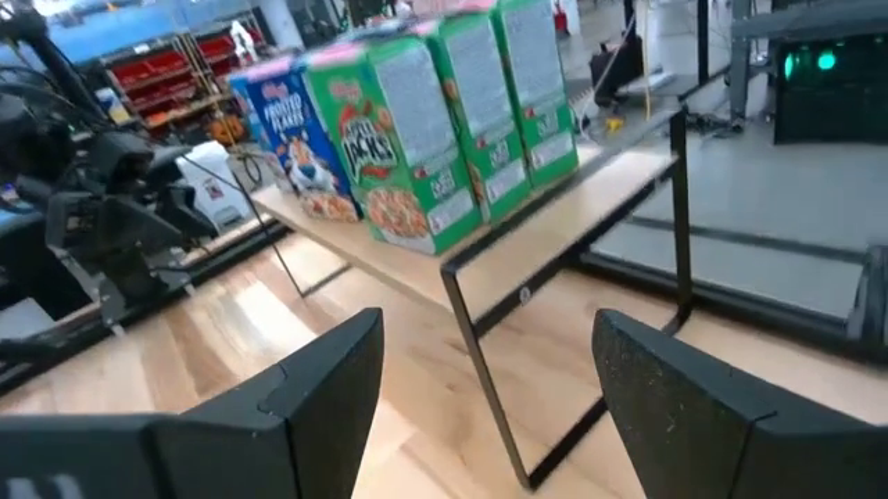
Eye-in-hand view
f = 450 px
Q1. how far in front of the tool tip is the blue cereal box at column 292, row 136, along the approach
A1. about 26.2 cm

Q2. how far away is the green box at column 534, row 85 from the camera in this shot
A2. about 28.7 cm

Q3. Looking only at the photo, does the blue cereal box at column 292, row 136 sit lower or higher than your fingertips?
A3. higher

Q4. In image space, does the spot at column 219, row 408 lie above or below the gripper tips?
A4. below

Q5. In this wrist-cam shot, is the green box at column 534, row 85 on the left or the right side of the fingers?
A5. right

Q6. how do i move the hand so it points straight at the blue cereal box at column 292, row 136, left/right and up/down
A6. 13.4 cm to the left, 1.7 cm up

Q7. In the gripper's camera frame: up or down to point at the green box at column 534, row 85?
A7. up

